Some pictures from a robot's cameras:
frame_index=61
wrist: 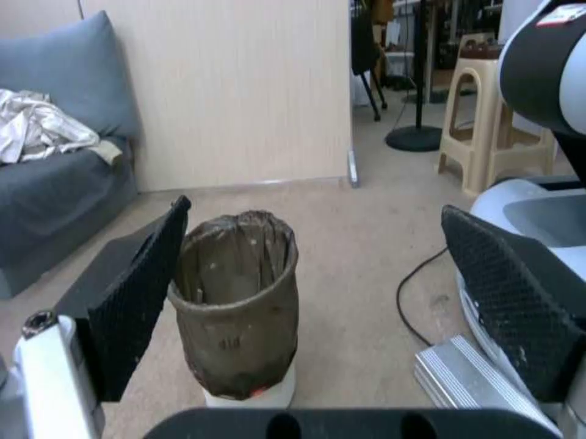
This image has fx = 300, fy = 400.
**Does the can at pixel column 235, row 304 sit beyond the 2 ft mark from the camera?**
No

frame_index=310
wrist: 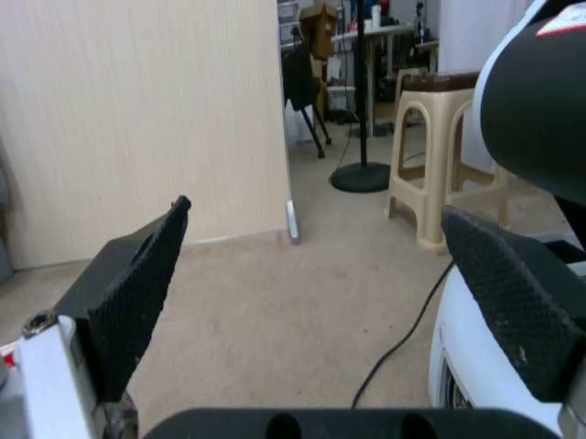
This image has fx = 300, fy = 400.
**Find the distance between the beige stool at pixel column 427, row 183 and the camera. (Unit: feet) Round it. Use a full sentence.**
The beige stool at pixel column 427, row 183 appears at a camera distance of 4 ft.

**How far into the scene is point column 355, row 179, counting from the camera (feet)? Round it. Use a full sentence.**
Point column 355, row 179 lies at roughly 6 ft from the camera.

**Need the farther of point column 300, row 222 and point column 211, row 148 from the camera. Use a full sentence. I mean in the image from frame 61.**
Looking at point column 300, row 222 and point column 211, row 148, the one further back is point column 211, row 148.

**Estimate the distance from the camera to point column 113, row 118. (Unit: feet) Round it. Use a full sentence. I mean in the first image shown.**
The camera sees point column 113, row 118 at a depth of 5 ft.

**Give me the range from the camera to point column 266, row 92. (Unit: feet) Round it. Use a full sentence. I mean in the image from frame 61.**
The estimated depth of point column 266, row 92 from the camera is 5 ft.

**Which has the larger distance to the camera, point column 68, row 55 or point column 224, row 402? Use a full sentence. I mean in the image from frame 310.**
From the camera's viewpoint, the farther of point column 68, row 55 and point column 224, row 402 is point column 68, row 55.

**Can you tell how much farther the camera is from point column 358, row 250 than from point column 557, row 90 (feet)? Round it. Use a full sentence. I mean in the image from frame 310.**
The depth of point column 358, row 250 exceeds that of point column 557, row 90 by 3 ft.

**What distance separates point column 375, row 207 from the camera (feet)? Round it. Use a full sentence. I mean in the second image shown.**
The camera's distance to point column 375, row 207 comes out to 5 ft.

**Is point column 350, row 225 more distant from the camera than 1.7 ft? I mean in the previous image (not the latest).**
Yes

